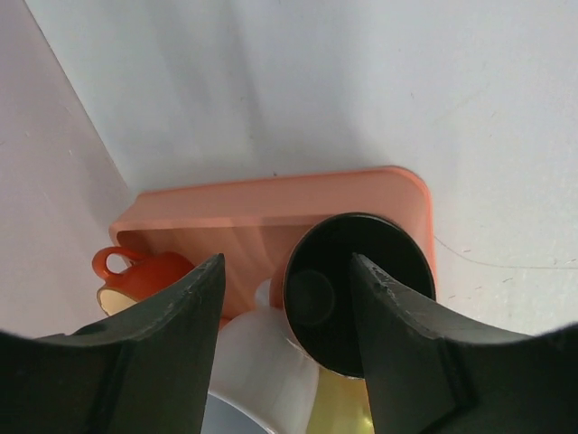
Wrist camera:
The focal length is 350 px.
my fingertips and the orange tray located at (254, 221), less than 0.087 meters apart? Write 1 for yes and 0 for no.
=> 1
